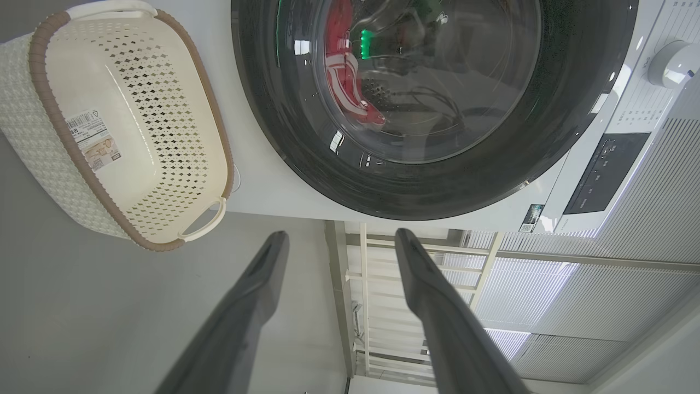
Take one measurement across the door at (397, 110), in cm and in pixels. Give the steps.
Actual size ≈ 45.8 cm
Edge pixels: (252, 110), (590, 110)
Apparent size = 590 − 252 = 338 px
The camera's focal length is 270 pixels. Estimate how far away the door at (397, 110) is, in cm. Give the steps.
Depth = focal length × actual size / apparent size = 270 × 45.8 / 338 = 36.6 cm
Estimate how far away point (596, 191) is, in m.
0.441
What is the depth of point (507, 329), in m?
2.384
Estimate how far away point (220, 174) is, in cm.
49.5
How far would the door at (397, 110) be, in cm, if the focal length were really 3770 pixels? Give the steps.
Depth = focal length × actual size / apparent size = 3770 × 45.8 / 338 = 510.8 cm
